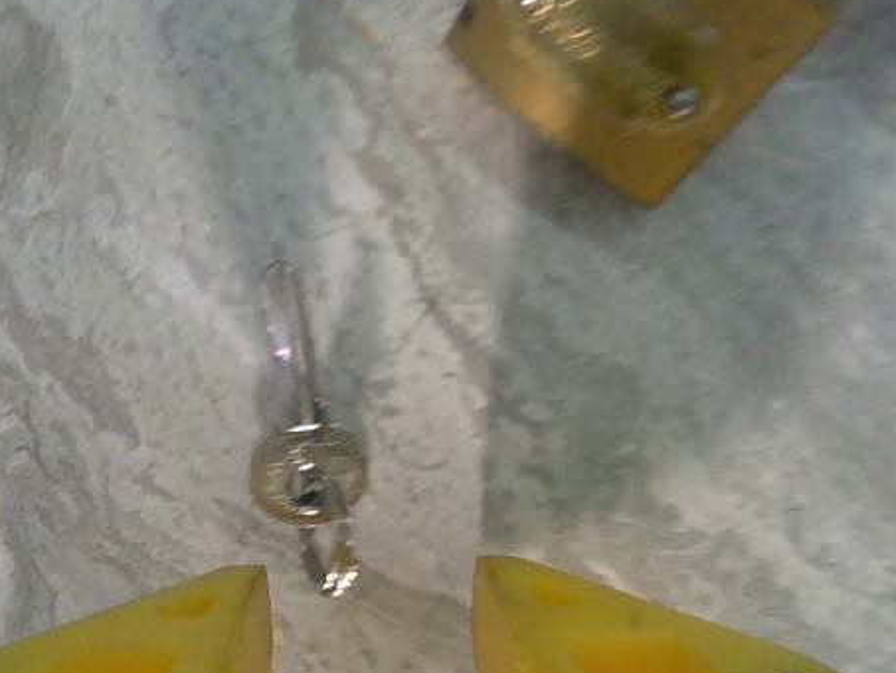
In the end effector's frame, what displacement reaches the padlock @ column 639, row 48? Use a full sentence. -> From the current fingertip position, the padlock @ column 639, row 48 is reached by moving 0.025 meters right, 0.063 meters up and 0.006 meters forward.
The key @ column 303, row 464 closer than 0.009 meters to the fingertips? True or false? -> False.
